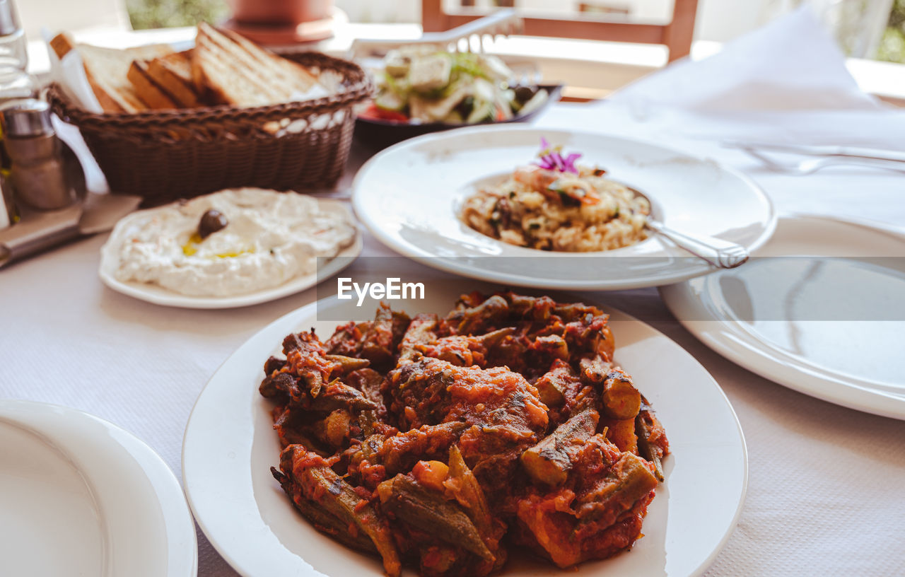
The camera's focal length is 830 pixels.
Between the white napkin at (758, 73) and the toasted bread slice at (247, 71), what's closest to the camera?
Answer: the toasted bread slice
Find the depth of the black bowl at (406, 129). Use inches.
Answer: 26.9 in
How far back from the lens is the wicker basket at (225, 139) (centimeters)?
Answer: 59.0 cm
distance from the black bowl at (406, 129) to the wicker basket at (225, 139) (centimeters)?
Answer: 15.8 cm
